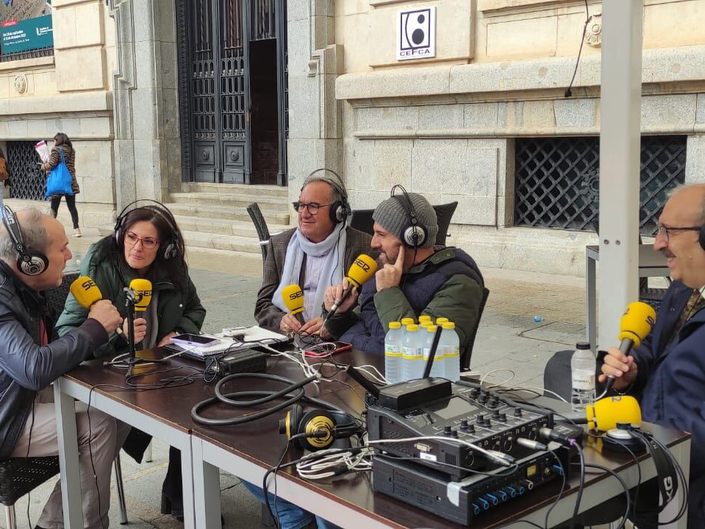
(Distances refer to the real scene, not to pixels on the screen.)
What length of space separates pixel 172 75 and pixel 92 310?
11047 millimetres

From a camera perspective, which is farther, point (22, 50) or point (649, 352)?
point (22, 50)

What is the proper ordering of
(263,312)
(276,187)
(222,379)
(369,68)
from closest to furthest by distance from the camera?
(222,379) → (263,312) → (369,68) → (276,187)

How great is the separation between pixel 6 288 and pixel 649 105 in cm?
690

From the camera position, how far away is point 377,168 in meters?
10.6

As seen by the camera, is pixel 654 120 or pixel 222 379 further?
pixel 654 120

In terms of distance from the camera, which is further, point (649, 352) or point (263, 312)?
point (263, 312)

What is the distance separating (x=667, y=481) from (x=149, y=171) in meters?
12.4

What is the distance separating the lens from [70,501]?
10.4 ft

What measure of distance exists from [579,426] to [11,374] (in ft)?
6.48

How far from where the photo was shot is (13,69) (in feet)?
52.1

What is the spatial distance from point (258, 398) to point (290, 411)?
0.38m

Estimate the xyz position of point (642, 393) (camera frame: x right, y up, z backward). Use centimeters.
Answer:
(103, -46, -303)

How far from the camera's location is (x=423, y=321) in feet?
9.19

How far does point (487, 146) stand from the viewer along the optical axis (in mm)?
9499

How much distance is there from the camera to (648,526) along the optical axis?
258 centimetres

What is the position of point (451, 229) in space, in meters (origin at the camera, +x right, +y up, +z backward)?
(1.16, 0.41, -9.96)

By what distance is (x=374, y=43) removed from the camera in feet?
34.0

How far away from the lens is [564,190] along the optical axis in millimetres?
9314

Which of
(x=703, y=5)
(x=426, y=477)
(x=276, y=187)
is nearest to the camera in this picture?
(x=426, y=477)

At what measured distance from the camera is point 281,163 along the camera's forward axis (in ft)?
42.8

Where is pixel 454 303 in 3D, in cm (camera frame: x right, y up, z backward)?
(42, -16, -346)

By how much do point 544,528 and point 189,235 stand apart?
10.9m
